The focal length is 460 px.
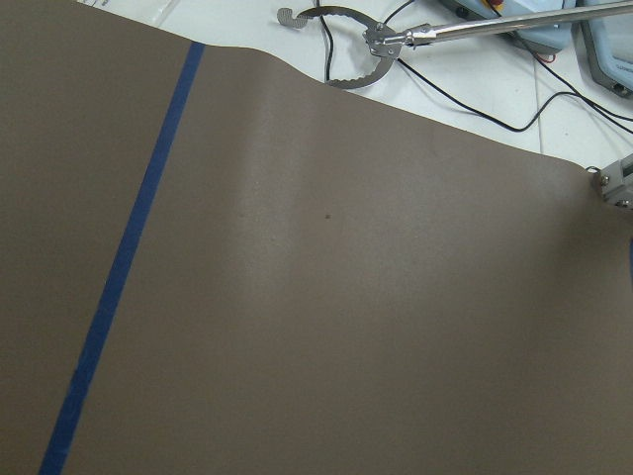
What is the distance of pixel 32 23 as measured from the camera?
314 millimetres

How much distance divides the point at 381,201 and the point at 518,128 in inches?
13.08

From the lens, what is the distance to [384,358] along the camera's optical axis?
0.982 ft

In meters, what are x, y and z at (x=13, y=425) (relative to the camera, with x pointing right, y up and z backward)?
(-0.151, -0.092, -0.228)

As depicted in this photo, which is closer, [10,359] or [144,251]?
[10,359]

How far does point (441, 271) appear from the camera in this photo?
1.107 ft

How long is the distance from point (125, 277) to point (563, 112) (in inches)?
23.45

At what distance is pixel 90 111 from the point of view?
0.303 meters

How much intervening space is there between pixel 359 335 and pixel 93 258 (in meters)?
0.170

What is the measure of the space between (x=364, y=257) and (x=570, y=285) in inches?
6.95

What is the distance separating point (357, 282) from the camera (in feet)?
1.030

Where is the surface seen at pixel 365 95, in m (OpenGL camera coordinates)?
(0.055, 0.165, -0.523)

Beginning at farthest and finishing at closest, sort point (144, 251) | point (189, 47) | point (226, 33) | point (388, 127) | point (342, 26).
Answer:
point (342, 26), point (226, 33), point (388, 127), point (189, 47), point (144, 251)

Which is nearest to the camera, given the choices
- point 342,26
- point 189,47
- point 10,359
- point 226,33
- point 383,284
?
point 10,359

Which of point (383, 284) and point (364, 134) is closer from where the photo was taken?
point (383, 284)

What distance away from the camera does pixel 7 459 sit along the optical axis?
22.2cm

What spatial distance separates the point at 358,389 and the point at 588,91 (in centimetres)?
59.7

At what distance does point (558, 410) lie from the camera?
0.321m

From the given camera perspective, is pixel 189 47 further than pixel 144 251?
Yes

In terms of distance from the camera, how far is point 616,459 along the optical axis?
1.048 ft

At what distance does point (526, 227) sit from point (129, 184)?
0.304 metres

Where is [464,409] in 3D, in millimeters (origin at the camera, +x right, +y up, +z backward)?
(97, -111, -302)

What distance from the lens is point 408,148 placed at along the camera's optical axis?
1.221 feet
